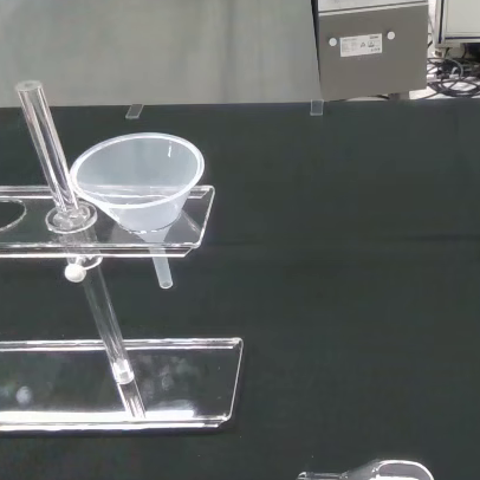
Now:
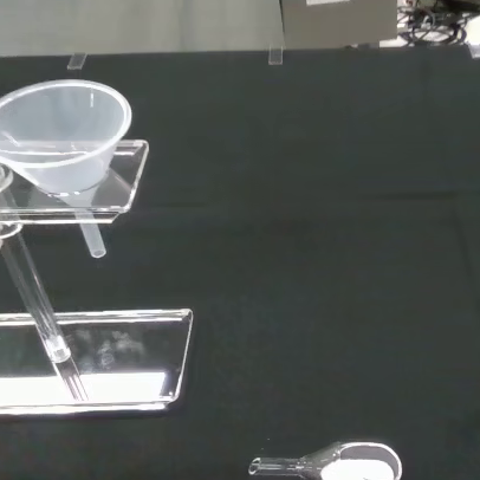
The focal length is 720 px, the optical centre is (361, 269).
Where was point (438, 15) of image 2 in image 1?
[465, 66]
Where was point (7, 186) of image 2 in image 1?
[92, 224]
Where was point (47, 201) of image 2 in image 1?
[127, 237]
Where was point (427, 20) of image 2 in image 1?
[455, 71]
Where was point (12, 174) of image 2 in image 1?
[97, 213]
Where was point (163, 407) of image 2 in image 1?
[217, 425]
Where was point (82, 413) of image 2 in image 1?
[144, 429]
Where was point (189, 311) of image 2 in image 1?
[240, 340]
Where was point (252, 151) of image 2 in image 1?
[295, 195]
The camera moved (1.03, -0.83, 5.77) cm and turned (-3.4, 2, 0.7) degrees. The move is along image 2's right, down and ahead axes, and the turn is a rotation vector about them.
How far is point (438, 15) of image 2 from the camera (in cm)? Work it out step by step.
Match in image 1: (465, 66)
Lens distortion: small
With the camera's turn undone = (465, 66) rotated by (3.4, -2, -0.7) degrees = (438, 19)
Disparity in y = 19 - 15 = 4 px, too small to triangulate
Estimated depth ≈ 267.6 cm
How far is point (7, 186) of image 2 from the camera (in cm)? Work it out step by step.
Match in image 1: (92, 224)
Lens distortion: small
With the camera's turn undone = (92, 224) rotated by (3.4, -2, -0.7) degrees = (61, 183)
Disparity in x = 61 - 7 = 54 px
Pixels from centre = 61 - 361 = -300 px
Depth = (focal length · move right - pixels from centre · move ahead) / disparity = (720 · 1.03 - (-300) · 5.77) / 54 = (741.6 - (-1731)) / 54 = 2472.6 / 54 = 45.8 cm
